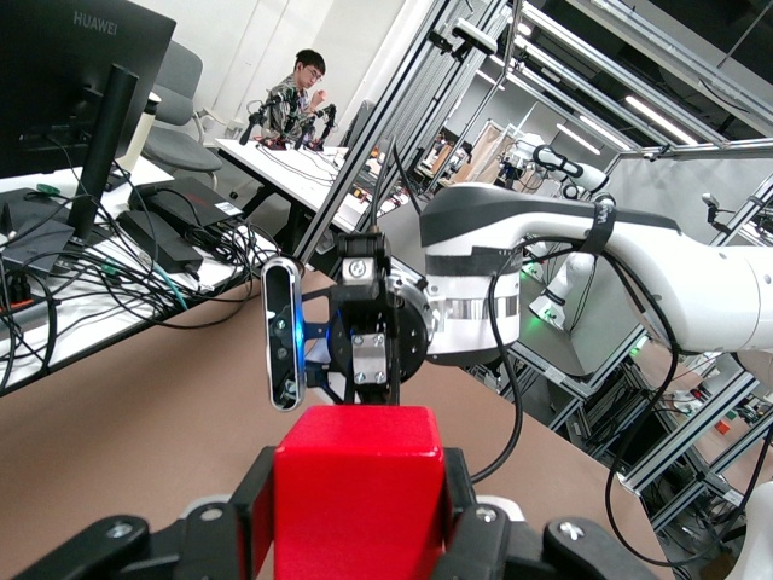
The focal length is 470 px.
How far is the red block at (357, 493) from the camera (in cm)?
13.7
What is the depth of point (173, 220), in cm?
107.9
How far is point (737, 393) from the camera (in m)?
1.313
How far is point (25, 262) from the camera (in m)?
0.651
